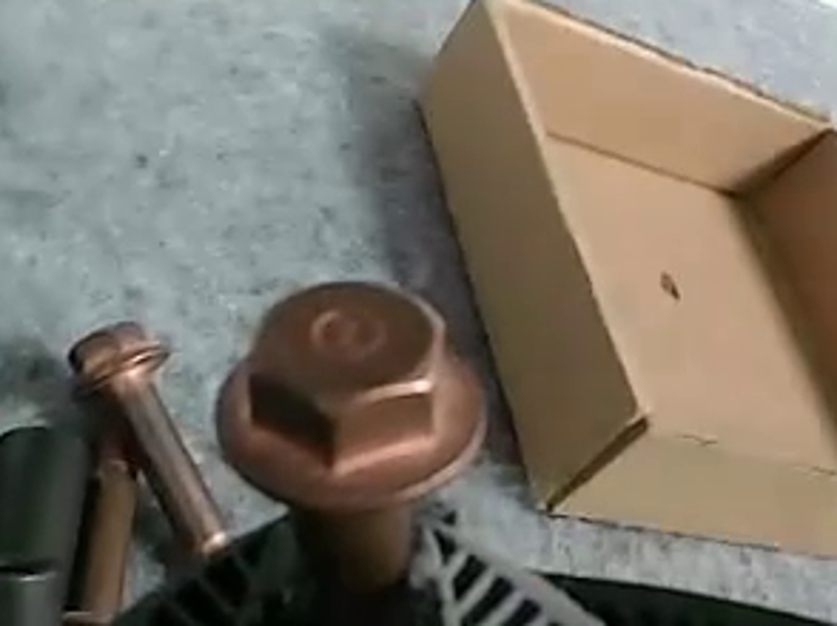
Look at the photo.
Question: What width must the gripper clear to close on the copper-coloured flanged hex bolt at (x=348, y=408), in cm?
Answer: 1.8 centimeters wide.

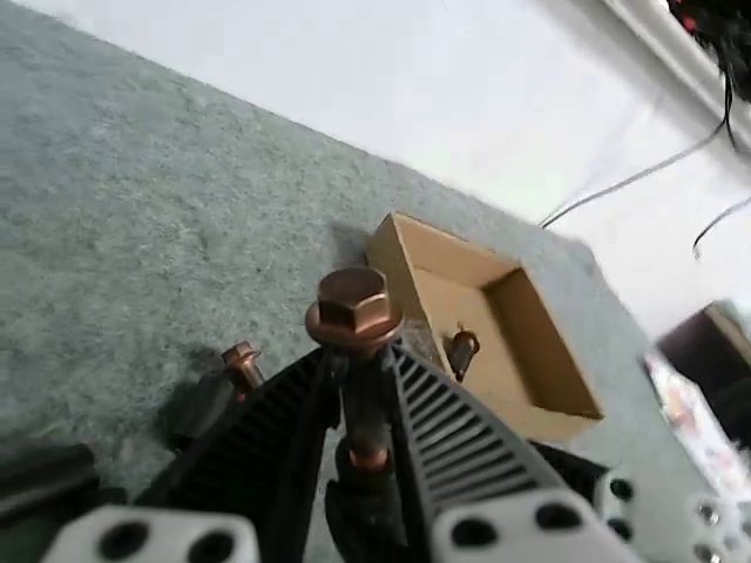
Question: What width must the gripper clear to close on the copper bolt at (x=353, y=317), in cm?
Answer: 1.9 centimeters wide.

